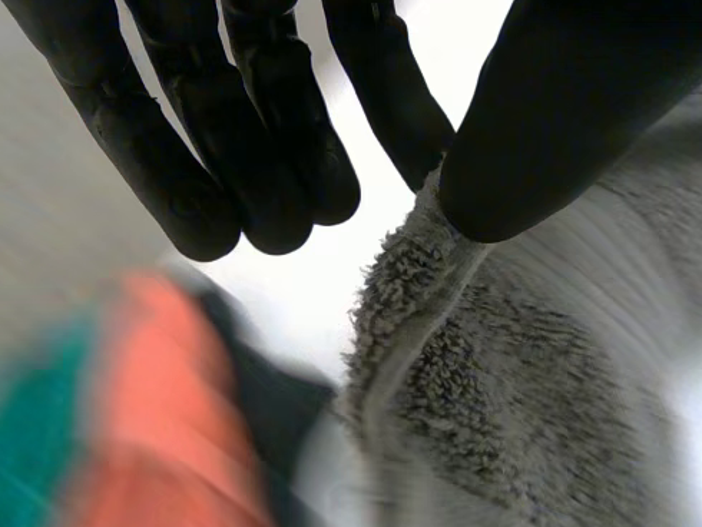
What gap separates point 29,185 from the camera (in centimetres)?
54.0

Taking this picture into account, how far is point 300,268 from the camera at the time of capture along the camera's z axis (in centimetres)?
44.2

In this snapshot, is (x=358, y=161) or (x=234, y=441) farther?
(x=358, y=161)

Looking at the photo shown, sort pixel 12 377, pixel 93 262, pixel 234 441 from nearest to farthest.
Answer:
pixel 234 441, pixel 12 377, pixel 93 262

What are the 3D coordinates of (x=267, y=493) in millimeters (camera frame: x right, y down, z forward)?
(-39, 108, 262)

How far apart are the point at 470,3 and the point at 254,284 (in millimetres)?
348

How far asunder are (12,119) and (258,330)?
0.328m

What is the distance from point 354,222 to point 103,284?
318mm

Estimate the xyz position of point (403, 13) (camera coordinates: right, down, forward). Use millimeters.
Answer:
(61, -293, 655)

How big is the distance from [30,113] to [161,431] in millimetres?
408

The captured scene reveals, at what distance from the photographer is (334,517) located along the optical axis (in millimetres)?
281

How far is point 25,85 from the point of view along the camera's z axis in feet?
1.707

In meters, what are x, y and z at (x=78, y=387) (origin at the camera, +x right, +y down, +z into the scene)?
(-0.162, 0.074, 0.330)

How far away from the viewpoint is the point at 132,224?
60.2 cm

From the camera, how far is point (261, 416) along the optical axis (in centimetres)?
30.3

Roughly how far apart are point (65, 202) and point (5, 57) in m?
0.142

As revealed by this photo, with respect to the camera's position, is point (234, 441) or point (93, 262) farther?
point (93, 262)

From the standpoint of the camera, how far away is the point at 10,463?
321 millimetres

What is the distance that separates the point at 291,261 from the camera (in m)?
0.458

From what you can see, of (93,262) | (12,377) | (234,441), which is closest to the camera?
(234,441)

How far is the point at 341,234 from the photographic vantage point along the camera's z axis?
43.8cm

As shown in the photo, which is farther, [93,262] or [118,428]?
[93,262]

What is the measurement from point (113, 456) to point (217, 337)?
0.103 metres
